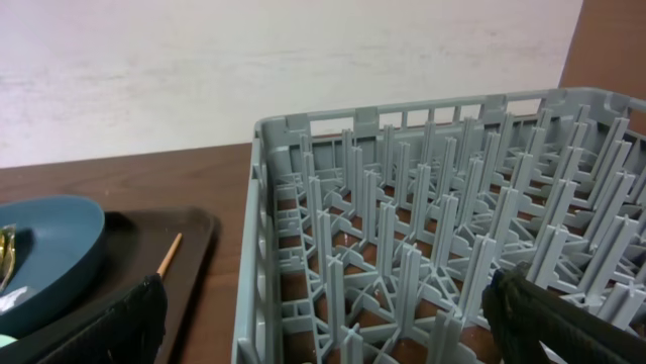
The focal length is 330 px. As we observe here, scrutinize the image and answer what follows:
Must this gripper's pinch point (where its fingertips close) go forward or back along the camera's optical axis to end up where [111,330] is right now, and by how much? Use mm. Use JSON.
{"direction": "back", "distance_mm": 23}

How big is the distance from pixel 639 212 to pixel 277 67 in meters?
0.51

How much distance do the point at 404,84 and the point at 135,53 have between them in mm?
450

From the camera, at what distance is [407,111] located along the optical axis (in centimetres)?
45.1

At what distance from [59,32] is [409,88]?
56.6 cm

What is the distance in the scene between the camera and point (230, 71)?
0.54 meters

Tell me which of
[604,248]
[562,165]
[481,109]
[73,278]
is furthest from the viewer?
[481,109]

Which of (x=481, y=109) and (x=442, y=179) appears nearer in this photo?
(x=442, y=179)

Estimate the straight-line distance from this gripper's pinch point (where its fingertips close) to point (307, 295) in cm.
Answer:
20.8

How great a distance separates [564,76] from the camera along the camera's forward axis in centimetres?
61.7

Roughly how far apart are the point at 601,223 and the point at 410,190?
189 millimetres

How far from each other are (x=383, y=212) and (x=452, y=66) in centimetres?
43.7

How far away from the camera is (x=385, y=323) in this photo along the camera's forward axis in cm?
26.4

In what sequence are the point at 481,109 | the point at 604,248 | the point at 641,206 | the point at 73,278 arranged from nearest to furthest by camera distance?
the point at 604,248 → the point at 73,278 → the point at 641,206 → the point at 481,109

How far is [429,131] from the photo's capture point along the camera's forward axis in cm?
42.5

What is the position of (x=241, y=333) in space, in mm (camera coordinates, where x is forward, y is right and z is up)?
(157, -38, -73)

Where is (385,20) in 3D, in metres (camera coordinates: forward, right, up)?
(0.536, 0.107, 0.263)

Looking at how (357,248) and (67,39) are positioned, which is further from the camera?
(67,39)

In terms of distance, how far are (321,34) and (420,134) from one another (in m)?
0.23

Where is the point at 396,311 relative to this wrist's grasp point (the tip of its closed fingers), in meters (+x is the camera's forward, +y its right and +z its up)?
(0.161, 0.060, -0.068)

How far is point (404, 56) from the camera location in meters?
0.57

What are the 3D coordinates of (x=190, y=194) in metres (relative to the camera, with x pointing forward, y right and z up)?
(0.464, -0.184, -0.020)

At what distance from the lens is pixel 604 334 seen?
0.202 feet

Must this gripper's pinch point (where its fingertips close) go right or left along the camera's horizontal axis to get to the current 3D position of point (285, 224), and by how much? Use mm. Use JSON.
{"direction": "left", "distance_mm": 40}

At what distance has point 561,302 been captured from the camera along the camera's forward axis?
7.4 centimetres

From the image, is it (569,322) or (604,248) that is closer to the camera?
(569,322)

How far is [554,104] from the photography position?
1.547 feet
